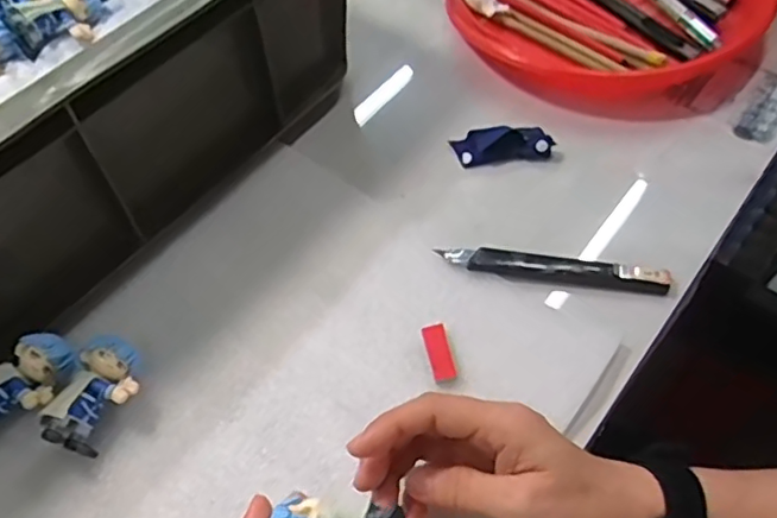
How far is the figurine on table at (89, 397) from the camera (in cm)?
35.5
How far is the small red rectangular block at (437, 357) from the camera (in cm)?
38.4
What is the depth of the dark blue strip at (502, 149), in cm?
45.8
